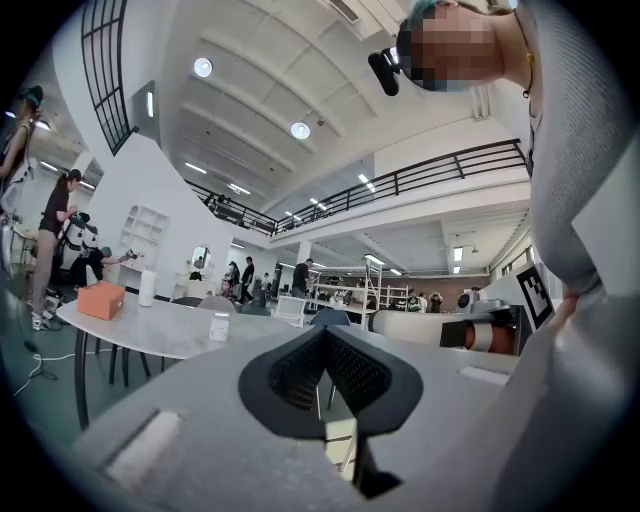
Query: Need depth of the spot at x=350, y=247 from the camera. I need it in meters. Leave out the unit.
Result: 5.102
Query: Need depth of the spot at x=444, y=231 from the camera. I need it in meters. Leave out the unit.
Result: 2.519
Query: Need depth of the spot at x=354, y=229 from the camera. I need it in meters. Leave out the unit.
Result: 3.173
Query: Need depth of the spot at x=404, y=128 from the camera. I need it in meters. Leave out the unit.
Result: 3.041
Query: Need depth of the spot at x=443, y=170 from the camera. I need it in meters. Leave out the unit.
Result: 2.280
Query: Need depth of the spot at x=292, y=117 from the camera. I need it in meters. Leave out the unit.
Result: 4.175
